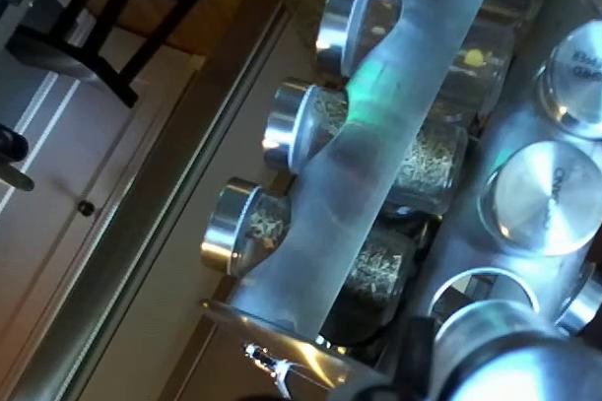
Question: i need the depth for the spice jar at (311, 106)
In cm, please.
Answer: 33.2 cm

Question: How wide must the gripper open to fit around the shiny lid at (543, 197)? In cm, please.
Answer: 4.6 cm

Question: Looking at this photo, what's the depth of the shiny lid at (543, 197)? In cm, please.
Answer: 28.5 cm

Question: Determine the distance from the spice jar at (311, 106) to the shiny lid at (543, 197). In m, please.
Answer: 0.117 m

